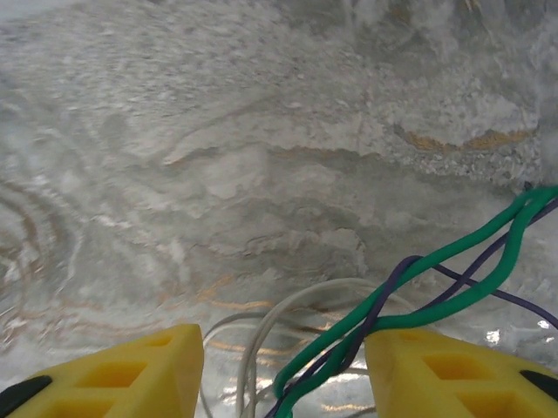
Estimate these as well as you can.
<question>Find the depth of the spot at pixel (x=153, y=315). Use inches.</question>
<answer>I'd estimate 5 inches.</answer>
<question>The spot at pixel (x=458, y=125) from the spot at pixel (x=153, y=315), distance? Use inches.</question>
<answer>Looks like 5 inches.</answer>
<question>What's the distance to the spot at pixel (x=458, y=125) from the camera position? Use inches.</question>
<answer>Somewhere near 4 inches.</answer>
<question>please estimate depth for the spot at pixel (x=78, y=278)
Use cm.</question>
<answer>Depth: 14 centimeters.</answer>
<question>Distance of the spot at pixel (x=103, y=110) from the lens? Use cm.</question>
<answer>Somewhere near 13 centimeters.</answer>
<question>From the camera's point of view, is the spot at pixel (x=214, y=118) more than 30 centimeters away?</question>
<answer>no</answer>
